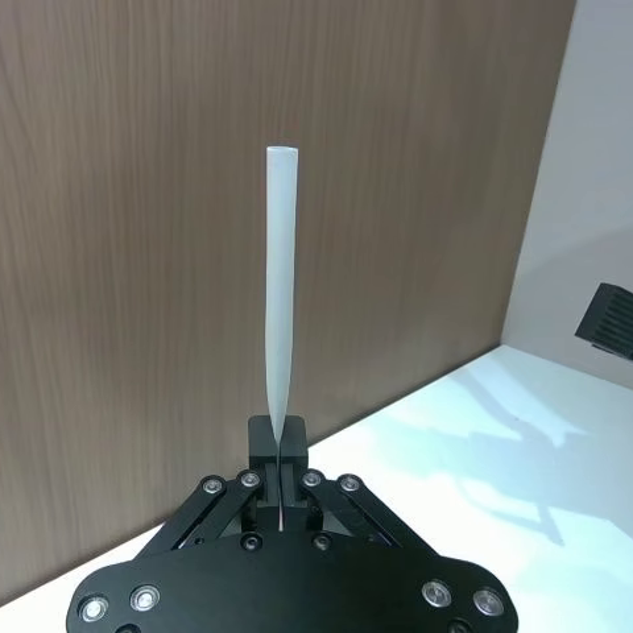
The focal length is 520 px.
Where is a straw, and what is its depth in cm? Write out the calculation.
Position in the image: (280, 284)
Endpoints: (279, 443), (282, 147)
Span in the image = sqrt((282 - 279)^2 + (443 - 147)^2) = 296 px
Physical span ≈ 9.1 cm
Depth = focal length * physical span / span in the image = 520 * 9.1 / 296 = 16.0 cm
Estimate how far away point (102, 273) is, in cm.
32.6
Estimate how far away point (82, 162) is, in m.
0.29
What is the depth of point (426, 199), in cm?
53.8
